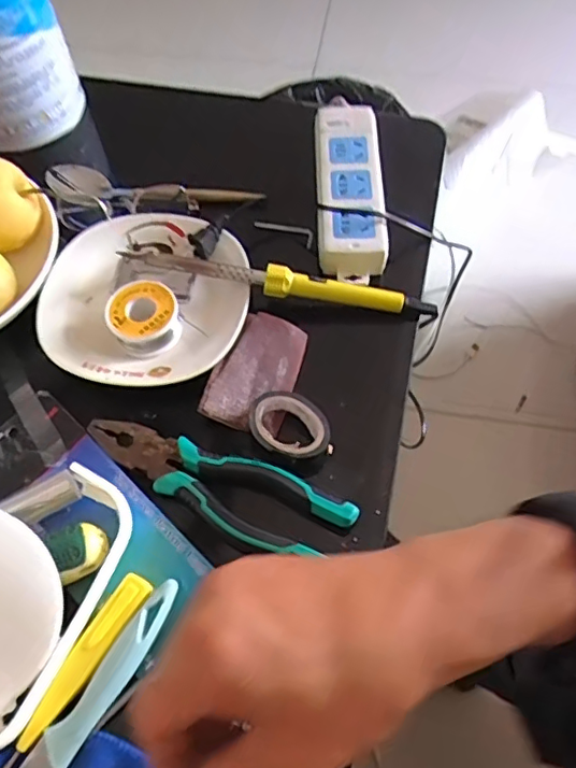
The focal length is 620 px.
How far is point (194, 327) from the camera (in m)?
0.476
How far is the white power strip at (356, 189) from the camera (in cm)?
54.1
